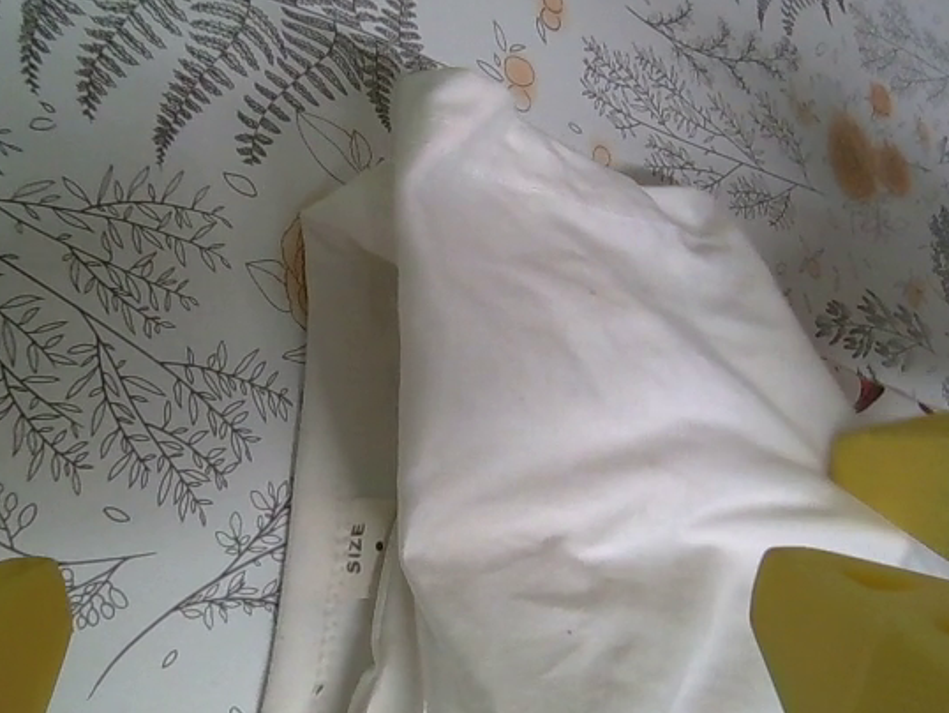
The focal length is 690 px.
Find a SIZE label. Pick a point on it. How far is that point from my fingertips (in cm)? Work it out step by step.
Where the fingertips would meet: pixel (409, 584), depth: about 9.4 cm
SIZE label: pixel (367, 517), depth: about 17.7 cm
Ahead = object depth - fingertip depth = 17.7 - 9.4 = 8.3 cm
Right of the fingertips: about -0.9 cm
Down from the fingertips: about 1.3 cm
Distance = sqrt(ahead^2 + right^2 + down^2) = sqrt(8.3^2 + (-0.9)^2 + 1.3^2) = 8.4 cm
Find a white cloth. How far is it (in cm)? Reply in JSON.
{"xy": [607, 420], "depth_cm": 17.3}
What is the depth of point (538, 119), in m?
0.232
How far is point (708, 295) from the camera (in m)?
0.209
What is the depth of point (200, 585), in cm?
15.5
